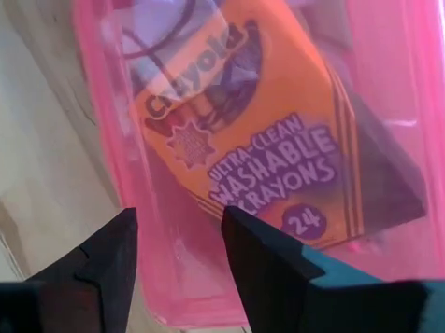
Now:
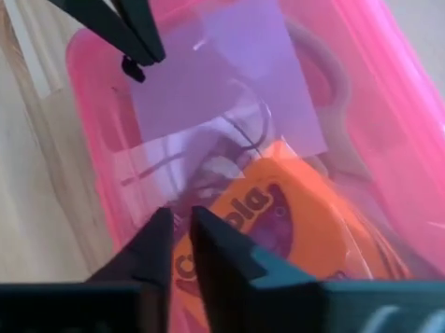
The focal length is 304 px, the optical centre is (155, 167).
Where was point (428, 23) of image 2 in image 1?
out of view
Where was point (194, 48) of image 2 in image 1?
out of view
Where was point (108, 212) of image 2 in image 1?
[95, 61]
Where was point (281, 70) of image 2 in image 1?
out of view
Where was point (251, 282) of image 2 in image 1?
on the gripper
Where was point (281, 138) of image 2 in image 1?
out of view
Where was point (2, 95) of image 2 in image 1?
out of view
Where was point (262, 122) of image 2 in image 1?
out of view
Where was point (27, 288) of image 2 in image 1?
on the gripper
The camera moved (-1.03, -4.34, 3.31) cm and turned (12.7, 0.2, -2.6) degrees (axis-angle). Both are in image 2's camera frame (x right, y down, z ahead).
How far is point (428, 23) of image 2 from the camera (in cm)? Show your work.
Match in image 1: out of view, so can't triangulate
Estimated depth ~ 12.2 cm
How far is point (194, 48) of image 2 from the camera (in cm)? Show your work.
Match in image 1: out of view, so can't triangulate
Estimated depth ~ 14.1 cm
